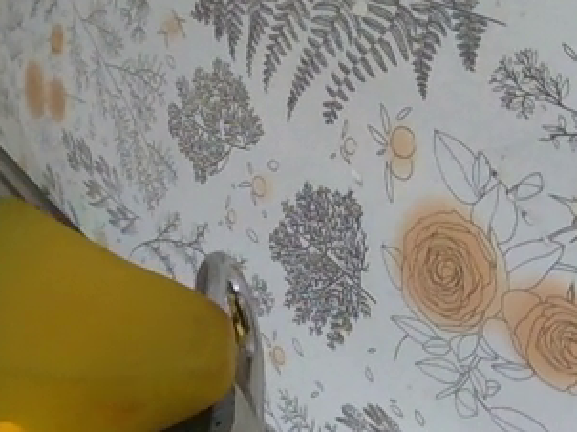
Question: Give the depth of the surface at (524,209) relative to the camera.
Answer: About 221 mm.

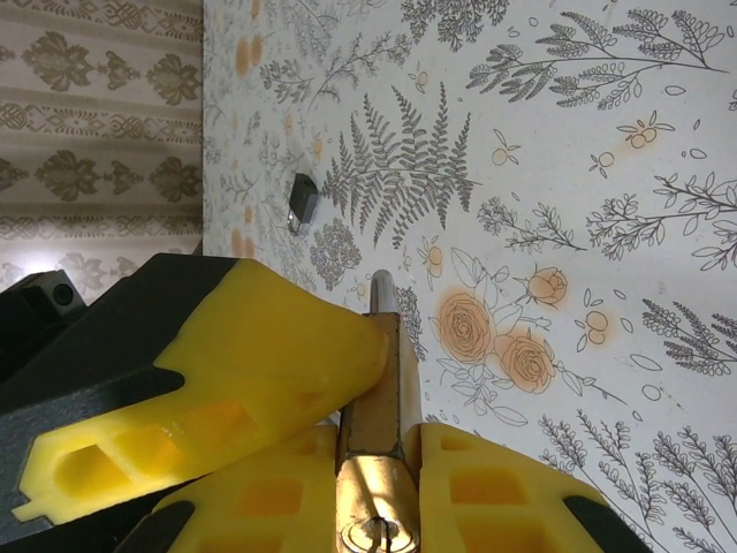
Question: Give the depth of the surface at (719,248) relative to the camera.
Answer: About 146 mm.

